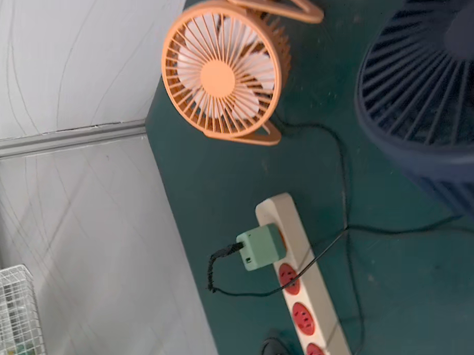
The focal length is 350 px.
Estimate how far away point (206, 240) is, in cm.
67.6
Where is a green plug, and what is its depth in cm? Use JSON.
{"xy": [264, 249], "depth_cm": 39.5}
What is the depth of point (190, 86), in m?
0.362
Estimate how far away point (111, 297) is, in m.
0.775
